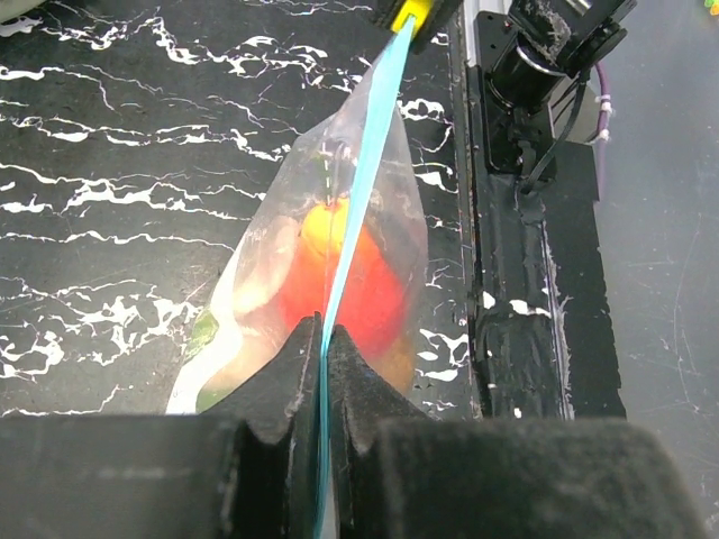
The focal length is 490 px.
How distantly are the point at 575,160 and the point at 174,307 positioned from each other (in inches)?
15.69

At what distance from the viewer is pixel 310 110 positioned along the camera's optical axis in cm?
44.5

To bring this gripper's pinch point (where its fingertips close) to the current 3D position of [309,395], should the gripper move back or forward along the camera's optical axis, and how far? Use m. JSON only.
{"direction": "back", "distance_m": 0.051}

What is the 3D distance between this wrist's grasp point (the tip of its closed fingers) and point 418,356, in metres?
0.25

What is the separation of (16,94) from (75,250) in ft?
0.51

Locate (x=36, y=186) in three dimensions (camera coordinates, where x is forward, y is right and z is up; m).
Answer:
(0.366, -0.255, 0.065)

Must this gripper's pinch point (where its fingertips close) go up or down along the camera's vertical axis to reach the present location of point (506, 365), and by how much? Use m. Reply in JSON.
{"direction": "down", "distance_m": 0.058}

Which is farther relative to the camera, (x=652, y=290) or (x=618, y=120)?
(x=618, y=120)

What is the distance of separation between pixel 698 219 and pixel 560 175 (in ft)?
0.50

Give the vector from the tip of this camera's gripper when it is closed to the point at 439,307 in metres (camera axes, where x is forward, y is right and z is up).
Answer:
(0.257, 0.076, -0.011)

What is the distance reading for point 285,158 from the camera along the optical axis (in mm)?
422

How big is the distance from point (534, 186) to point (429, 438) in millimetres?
469

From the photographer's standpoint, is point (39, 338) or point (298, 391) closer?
point (298, 391)

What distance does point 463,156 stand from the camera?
1.517ft

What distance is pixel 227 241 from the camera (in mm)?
384

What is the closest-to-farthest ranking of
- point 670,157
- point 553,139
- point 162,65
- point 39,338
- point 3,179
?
point 39,338, point 3,179, point 162,65, point 553,139, point 670,157

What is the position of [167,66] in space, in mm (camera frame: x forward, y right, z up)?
(429, -174, 184)

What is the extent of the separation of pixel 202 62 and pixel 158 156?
0.11 metres

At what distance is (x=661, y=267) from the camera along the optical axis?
0.47m

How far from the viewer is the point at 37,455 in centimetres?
3.1

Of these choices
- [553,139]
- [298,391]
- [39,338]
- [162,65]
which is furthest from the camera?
[553,139]

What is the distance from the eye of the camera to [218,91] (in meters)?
0.43

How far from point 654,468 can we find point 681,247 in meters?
0.54

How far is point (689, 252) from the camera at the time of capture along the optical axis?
48.4cm

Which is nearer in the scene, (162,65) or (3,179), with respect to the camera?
(3,179)

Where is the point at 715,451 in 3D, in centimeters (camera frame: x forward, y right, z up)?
(41.5, 29.5, -15.2)

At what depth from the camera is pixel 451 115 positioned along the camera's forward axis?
478 millimetres
